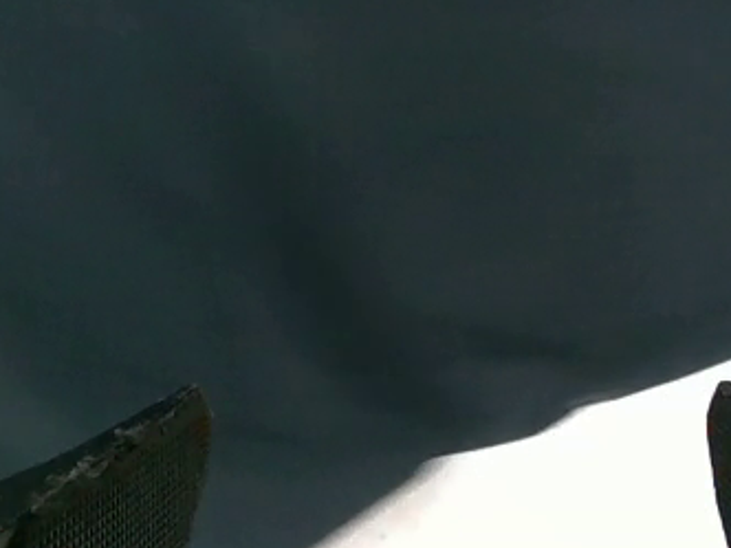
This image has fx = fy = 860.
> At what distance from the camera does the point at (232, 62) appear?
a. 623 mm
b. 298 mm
b
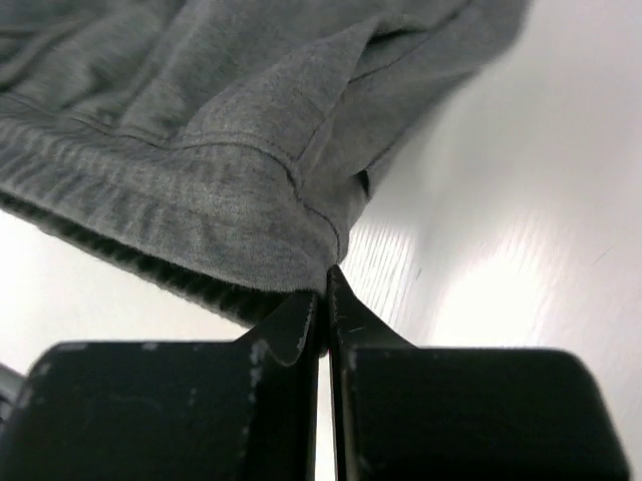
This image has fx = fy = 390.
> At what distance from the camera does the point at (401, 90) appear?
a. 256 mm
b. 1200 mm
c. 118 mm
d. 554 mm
a
